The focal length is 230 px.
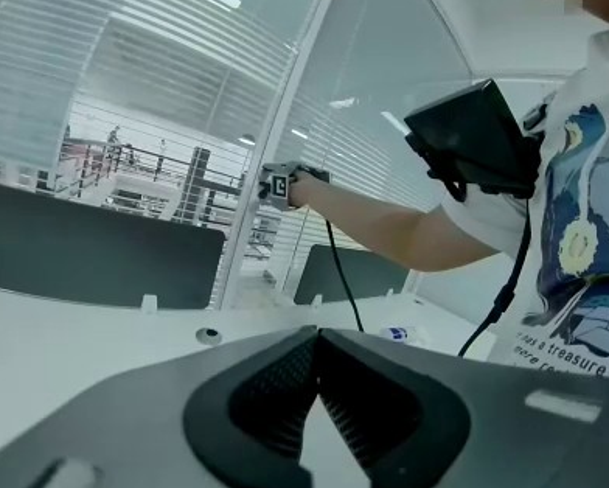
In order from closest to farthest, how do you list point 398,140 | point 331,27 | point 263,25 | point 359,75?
point 263,25, point 331,27, point 359,75, point 398,140

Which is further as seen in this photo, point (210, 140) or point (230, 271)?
point (230, 271)

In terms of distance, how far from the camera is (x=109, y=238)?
44.6 centimetres

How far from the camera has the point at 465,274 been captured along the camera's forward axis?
1246 mm

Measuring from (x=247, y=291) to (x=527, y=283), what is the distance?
1379 mm

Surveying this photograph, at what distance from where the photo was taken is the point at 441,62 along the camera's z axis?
93.1 cm

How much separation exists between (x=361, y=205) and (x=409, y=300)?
43.57 inches

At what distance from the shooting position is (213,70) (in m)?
0.466

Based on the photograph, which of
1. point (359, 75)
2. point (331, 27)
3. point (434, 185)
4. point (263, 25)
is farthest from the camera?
point (434, 185)

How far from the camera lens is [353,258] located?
3.095 feet

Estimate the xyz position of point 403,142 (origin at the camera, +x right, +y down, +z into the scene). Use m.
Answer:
(0.448, -0.457, 0.946)

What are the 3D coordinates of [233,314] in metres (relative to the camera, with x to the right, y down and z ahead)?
(-0.211, 0.214, 0.687)

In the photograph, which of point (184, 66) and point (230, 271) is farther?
point (230, 271)

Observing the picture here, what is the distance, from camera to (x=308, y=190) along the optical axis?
0.463 metres

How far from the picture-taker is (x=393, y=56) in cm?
74.7

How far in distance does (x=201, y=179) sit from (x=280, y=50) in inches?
16.78

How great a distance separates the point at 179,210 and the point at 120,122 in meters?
0.248

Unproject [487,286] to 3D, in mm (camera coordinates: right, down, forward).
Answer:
(1040, 274, 1140)

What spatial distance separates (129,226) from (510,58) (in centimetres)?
215.4

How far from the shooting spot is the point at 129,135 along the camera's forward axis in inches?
16.65

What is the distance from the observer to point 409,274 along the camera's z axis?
4.396 ft

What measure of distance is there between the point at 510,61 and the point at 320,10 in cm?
144.6
